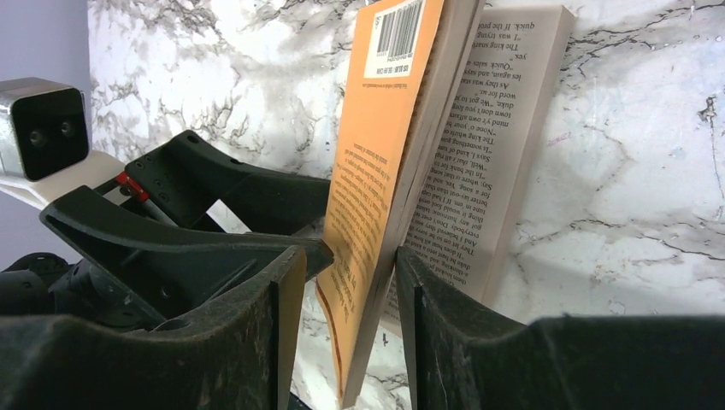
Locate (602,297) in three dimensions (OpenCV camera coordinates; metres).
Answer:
(0.103, 0.039, 0.159)

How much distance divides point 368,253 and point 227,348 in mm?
95

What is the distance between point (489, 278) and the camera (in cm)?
18.5

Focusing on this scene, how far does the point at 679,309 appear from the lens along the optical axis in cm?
14.3

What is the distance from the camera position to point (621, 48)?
14.7cm

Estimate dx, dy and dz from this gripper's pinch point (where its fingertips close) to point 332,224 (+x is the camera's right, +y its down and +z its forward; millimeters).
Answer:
(-11, -9, 52)

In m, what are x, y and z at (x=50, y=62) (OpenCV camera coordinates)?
(-0.467, -0.215, 0.542)

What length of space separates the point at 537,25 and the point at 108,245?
21.5cm

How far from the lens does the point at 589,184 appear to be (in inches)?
6.24

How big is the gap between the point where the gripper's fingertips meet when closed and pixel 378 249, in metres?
0.012

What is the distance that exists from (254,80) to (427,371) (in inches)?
11.00

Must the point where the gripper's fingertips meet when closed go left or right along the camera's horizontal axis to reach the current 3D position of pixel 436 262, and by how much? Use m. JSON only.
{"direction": "right", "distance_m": 0.045}

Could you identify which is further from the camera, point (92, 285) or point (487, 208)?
point (92, 285)

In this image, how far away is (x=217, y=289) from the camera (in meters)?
0.183

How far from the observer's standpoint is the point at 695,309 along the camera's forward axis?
0.140 meters

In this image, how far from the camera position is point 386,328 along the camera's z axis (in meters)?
0.235

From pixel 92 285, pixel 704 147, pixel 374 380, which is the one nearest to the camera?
pixel 704 147

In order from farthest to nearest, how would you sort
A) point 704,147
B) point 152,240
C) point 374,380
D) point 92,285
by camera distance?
point 374,380
point 92,285
point 152,240
point 704,147

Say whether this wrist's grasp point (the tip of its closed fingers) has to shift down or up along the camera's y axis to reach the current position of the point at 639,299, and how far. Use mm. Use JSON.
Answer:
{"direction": "down", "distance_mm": 20}

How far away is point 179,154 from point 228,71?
0.116m

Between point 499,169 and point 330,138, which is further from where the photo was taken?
point 330,138

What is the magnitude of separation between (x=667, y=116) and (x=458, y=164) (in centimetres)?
8.4

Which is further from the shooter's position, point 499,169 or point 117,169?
point 117,169

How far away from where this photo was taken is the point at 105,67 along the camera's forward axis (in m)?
0.509

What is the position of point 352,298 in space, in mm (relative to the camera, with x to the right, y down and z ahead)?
(-6, 41, 167)

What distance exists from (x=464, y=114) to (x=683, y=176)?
9.0cm

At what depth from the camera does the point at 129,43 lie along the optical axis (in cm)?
44.9
